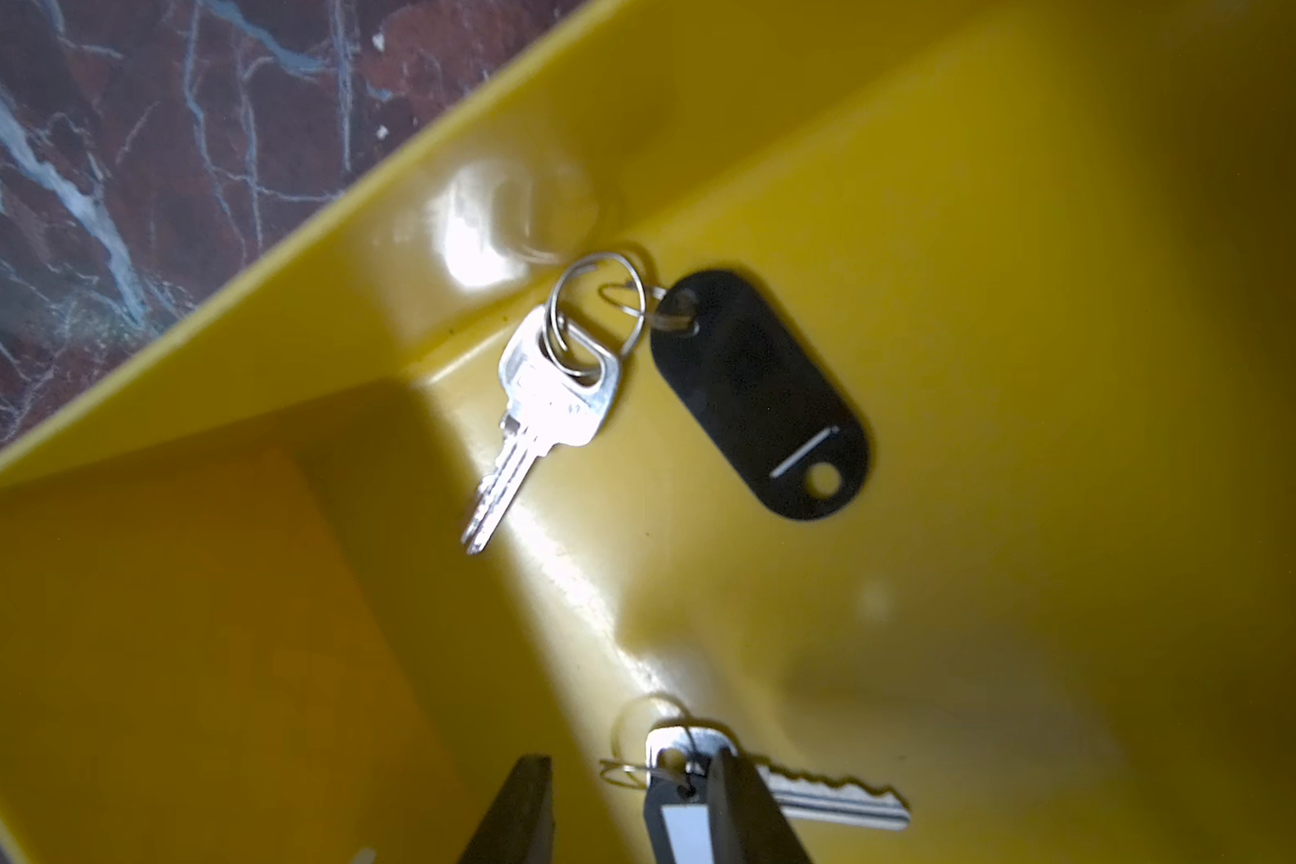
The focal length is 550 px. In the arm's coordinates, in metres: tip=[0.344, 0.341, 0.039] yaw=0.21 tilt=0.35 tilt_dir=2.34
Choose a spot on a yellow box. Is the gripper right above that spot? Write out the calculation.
Yellow box: pixel (1069, 200)
Going straight down, the gripper lands at: (654, 693)
Error right in the picture ≈ 0.066 m
Error up in the picture ≈ 0.091 m
Picture right, in the arm's axes = (cos(yaw), sin(yaw)) = (cos(0.21), sin(0.21)) = (0.978, 0.208)
Picture up, in the arm's axes = (-sin(yaw), cos(yaw)) = (-0.208, 0.978)
Move = error right × picture right + error up × picture up = 0.066 × (0.978, 0.208) + 0.091 × (-0.208, 0.978) = (0.046, 0.103) m
Target = tip + move = (0.344, 0.341) + (0.046, 0.103) = (0.390, 0.444) m
Distance to move = √(0.046² + 0.103²) = 0.113 m
Lined up (within 0.02 m)? 0.113 ≥ 0.02, so no
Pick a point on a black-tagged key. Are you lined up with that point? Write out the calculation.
Black-tagged key: pixel (737, 367)
Going straight down, the gripper lands at: (654, 693)
Error right in the picture ≈ 0.015 m
Error up in the picture ≈ 0.065 m
Picture right, in the arm's axes = (cos(yaw), sin(yaw)) = (cos(0.21), sin(0.21)) = (0.978, 0.208)
Picture up, in the arm's axes = (-sin(yaw), cos(yaw)) = (-0.208, 0.978)
Move = error right × picture right + error up × picture up = 0.015 × (0.978, 0.208) + 0.065 × (-0.208, 0.978) = (0.001, 0.067) m
Target = tip + move = (0.344, 0.341) + (0.001, 0.067) = (0.345, 0.408) m
Distance to move = √(0.001² + 0.067²) = 0.067 m
Lined up (within 0.02 m)? 0.067 ≥ 0.02, so no
